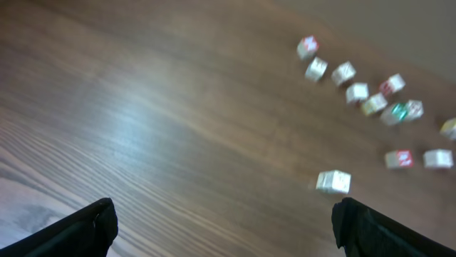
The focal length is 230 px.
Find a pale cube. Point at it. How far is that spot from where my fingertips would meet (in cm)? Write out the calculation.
Where the fingertips would meet: pixel (226, 211), depth ~ 9.5 cm
Pale cube: pixel (317, 67), depth ~ 49.9 cm
Ahead = object depth - fingertip depth = 49.9 - 9.5 = 40.4 cm
Right of the fingertips ~ 19.3 cm
Down from the fingertips ~ -16.7 cm
Total distance = sqrt(ahead**2 + right**2 + down**2) = sqrt(40.4**2 + 19.3**2 + (-16.7)**2) = 47.8 cm
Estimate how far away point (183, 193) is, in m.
0.416
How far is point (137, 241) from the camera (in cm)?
38.5
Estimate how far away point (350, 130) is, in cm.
49.5
